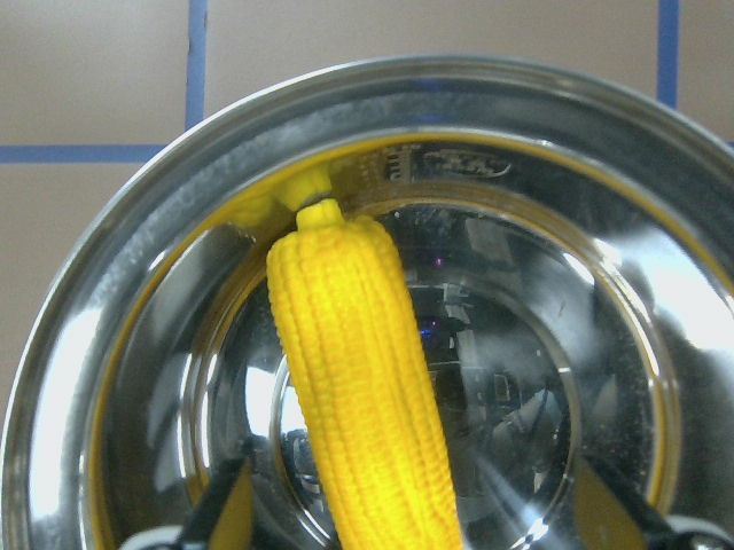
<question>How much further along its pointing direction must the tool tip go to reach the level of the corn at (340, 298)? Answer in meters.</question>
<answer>0.025m</answer>
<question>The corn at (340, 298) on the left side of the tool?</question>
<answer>yep</answer>
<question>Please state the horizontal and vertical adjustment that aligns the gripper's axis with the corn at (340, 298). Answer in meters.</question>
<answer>0.022m left, 0.048m up</answer>
